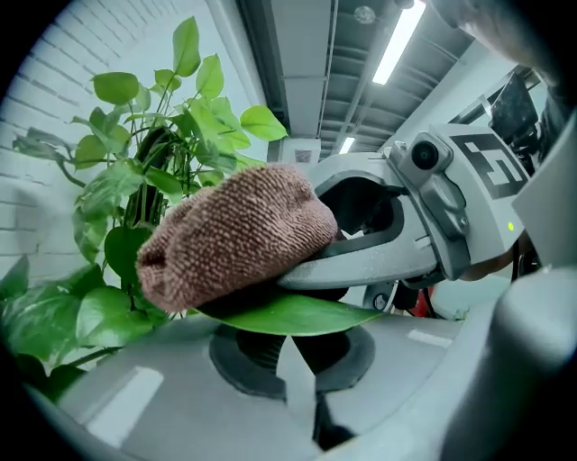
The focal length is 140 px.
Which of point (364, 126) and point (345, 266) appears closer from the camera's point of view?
point (345, 266)

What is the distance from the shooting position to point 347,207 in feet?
0.38

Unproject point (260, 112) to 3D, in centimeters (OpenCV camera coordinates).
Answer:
(-7.6, -31.1, 29.5)

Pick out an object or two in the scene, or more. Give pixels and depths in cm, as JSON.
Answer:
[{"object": "folded cloth", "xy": [233, 234], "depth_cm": 4.9}]

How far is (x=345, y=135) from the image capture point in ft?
8.24

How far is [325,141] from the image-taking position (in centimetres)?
290.8

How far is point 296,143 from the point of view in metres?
2.46

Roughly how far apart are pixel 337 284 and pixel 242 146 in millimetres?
523

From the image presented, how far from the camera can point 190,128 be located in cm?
15.8

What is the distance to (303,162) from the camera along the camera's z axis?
2958 millimetres

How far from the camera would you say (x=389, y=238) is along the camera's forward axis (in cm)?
8.1

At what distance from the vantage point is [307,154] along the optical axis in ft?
8.54

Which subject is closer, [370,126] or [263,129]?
[263,129]

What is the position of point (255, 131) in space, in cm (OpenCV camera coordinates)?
(-9.8, -28.9, 35.2)

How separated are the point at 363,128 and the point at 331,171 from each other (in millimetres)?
3274

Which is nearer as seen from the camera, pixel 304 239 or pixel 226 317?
pixel 226 317

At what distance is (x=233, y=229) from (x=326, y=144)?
12.347ft

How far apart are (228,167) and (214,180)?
193 mm
